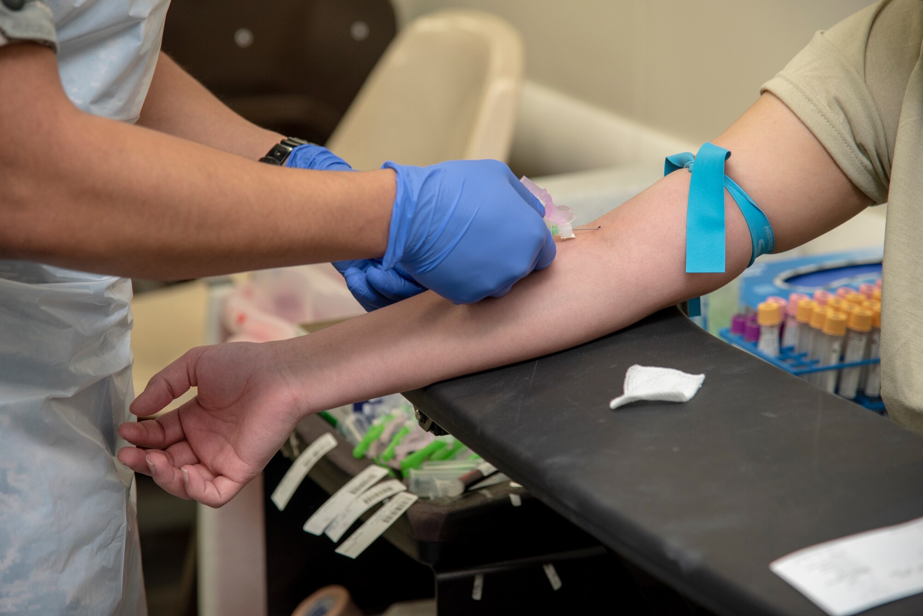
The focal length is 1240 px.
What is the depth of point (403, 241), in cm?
88.0
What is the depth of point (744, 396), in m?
0.859
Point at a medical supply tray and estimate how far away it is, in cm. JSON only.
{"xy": [803, 364], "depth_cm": 118.9}
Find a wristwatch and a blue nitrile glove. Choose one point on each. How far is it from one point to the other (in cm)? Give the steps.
Wristwatch: pixel (283, 150), depth ≈ 109.6 cm
Blue nitrile glove: pixel (465, 229), depth ≈ 90.6 cm
Offset in the image plane ≈ 17.9 cm
Depth offset = 109.6 - 90.6 = 19.0 cm
Total distance = √(offset in the image plane² + depth offset²) = √(17.9² + 19.0²) = 26.1 cm
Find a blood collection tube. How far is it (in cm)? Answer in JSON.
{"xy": [854, 350], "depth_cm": 116.7}
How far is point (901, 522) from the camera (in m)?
0.754
